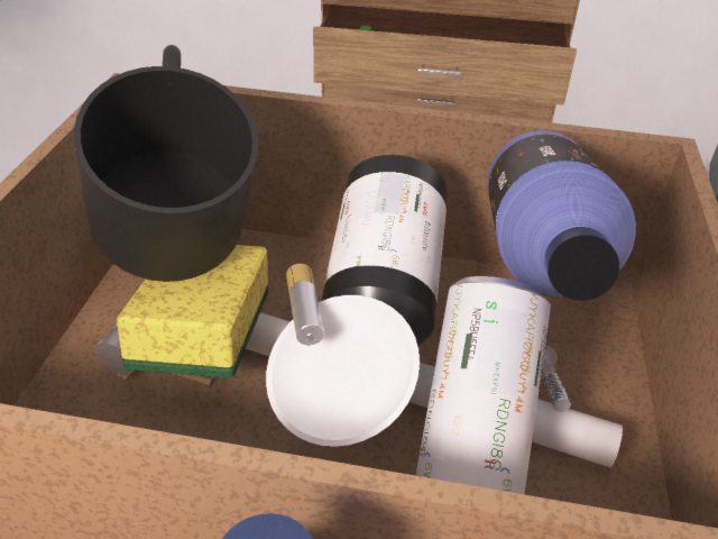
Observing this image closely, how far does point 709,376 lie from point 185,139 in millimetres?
317

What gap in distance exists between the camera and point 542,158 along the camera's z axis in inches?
14.98

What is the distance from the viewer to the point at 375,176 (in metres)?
0.436

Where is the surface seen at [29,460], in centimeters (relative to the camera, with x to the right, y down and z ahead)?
(-13.3, 7.7, 29.1)

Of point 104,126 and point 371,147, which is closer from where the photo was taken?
point 104,126

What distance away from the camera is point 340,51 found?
1888 millimetres

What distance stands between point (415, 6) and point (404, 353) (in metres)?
1.754

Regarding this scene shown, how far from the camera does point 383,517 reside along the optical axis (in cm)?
27.0

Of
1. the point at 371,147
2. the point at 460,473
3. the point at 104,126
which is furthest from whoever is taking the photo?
the point at 371,147

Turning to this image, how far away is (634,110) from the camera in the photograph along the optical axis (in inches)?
102.58

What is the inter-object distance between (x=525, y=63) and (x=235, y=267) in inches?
62.57

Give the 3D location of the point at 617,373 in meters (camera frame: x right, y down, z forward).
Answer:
(0.168, 0.067, 0.468)

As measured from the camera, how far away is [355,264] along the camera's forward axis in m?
0.399

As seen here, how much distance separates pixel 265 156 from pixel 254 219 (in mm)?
60

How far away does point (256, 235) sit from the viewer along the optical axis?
0.568m

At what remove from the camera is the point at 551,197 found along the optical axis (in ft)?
1.119

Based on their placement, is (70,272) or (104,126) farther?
(70,272)
